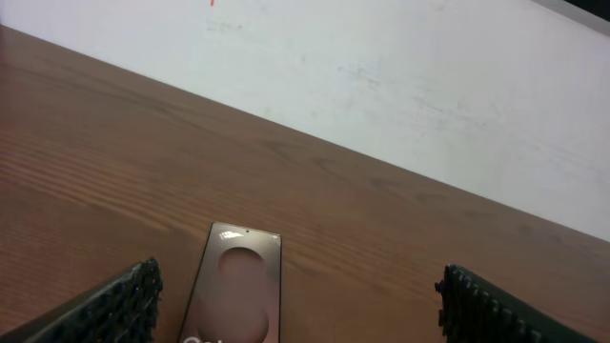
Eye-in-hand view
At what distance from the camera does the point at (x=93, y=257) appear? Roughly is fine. 26 centimeters.
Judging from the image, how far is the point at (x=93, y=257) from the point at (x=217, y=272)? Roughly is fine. 10 centimeters.
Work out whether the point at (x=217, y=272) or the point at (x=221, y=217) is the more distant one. The point at (x=221, y=217).
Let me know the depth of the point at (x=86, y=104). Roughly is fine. 44 centimeters.
